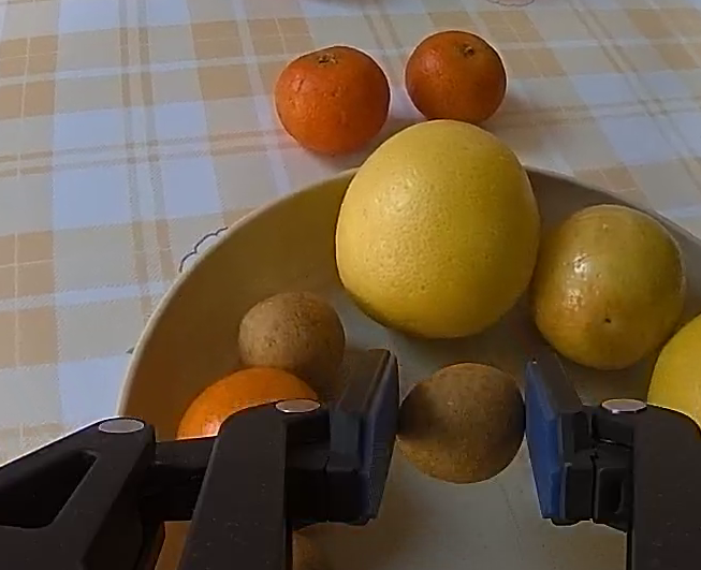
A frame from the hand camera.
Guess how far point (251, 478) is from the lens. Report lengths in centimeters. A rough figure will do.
9cm
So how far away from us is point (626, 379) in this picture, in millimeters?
224mm
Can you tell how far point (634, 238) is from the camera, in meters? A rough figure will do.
0.21m
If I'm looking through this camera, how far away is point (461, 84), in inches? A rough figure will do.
11in
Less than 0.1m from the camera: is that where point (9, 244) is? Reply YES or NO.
NO
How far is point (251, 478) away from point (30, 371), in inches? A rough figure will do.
6in
